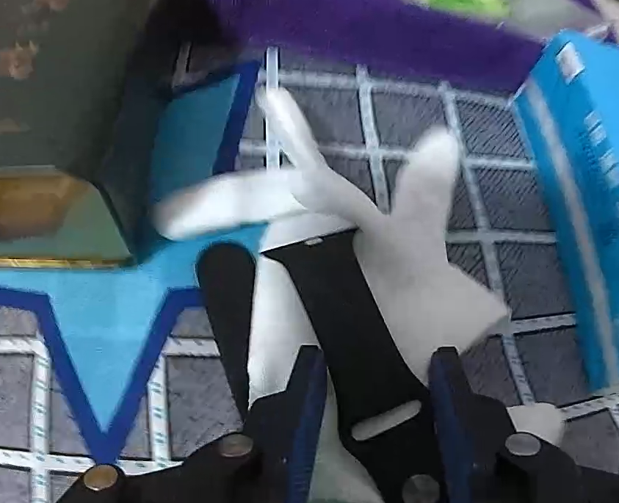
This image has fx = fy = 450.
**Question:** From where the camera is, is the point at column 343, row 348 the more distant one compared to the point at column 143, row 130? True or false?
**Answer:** false

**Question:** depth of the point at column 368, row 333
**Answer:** Somewhere near 12.5 cm.

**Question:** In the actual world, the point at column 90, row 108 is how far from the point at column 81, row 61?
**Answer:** Estimated: 1.9 cm.

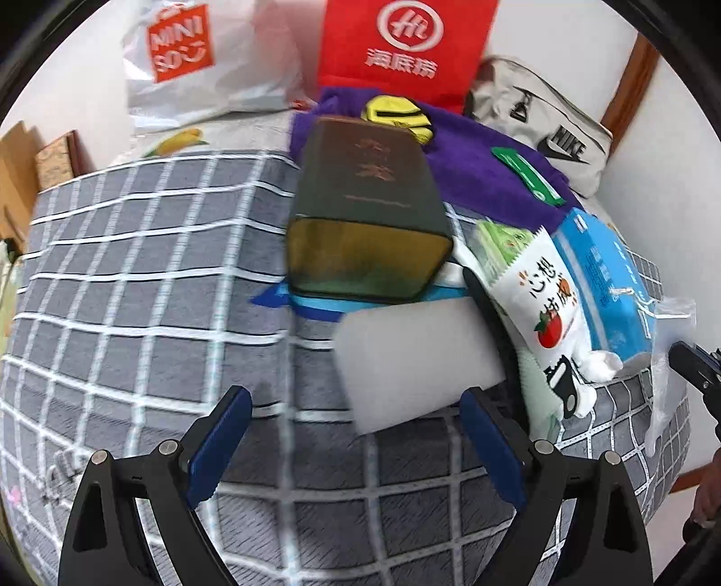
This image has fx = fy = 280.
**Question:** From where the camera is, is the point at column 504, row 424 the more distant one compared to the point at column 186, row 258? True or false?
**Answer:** false

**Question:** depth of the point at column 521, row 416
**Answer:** Somewhere near 12.4 cm.

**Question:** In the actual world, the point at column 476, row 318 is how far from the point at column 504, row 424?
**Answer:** Estimated: 5.9 cm.

